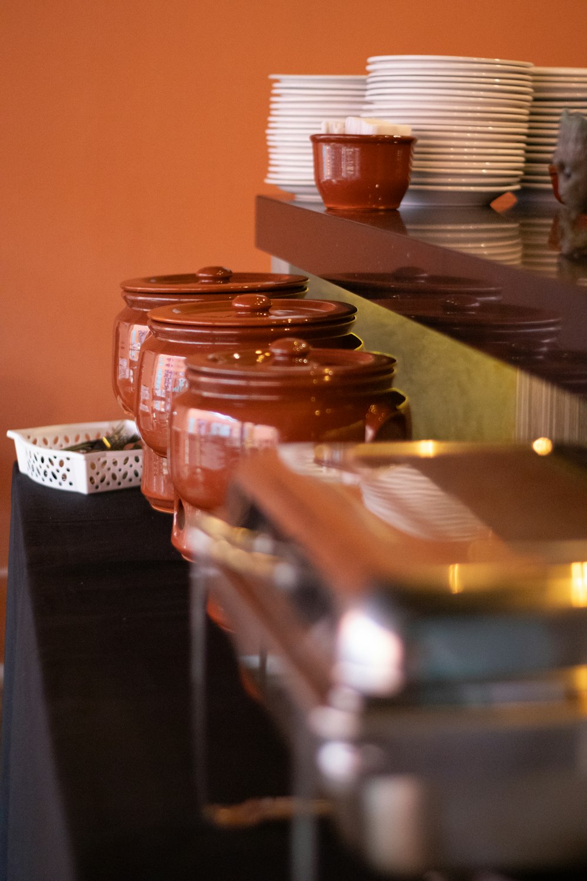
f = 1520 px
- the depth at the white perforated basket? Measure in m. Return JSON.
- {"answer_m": 2.26}
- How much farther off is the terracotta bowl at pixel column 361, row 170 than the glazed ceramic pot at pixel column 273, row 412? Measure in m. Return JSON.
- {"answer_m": 0.62}
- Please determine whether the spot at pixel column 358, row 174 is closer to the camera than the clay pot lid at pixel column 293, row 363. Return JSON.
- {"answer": false}
